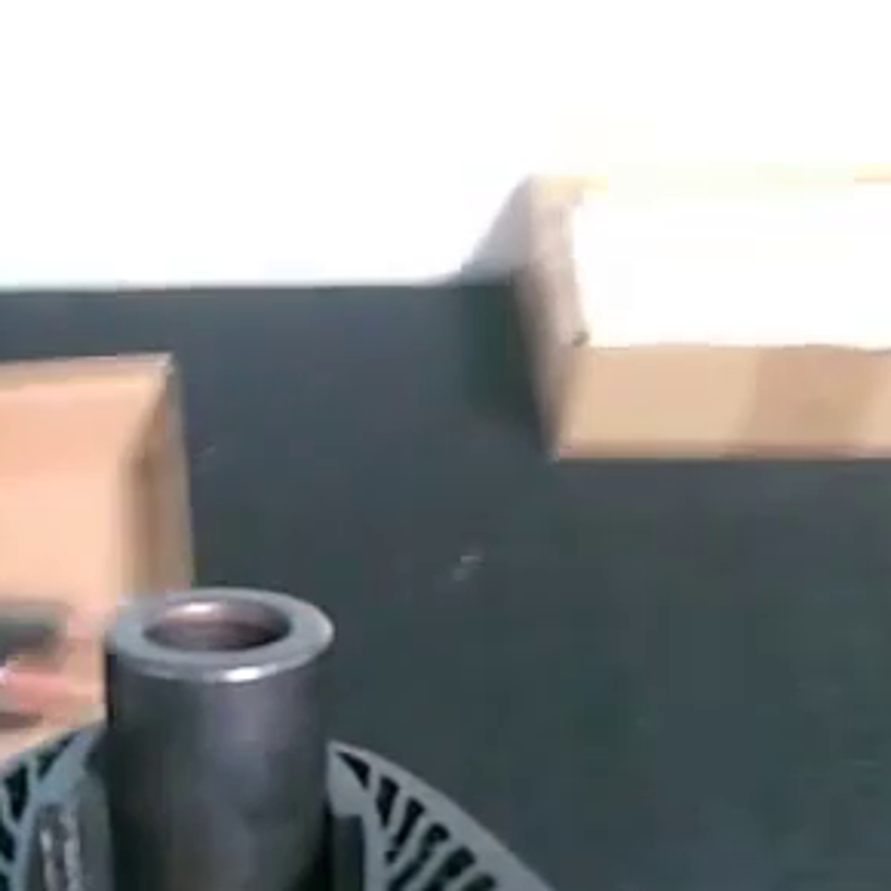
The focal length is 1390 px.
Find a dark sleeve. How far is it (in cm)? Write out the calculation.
Position in the image: (213, 803)
Edges: (108, 823), (329, 826)
Apparent span = √((329 − 108)² + (826 − 823)²) = 221 px
Actual span ≈ 1.9 cm
Distance from the camera = focal length × actual span / apparent span = 1390 × 1.9 / 221 = 12.0 cm
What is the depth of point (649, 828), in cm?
38.7
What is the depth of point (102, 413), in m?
0.465
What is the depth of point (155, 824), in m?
0.119
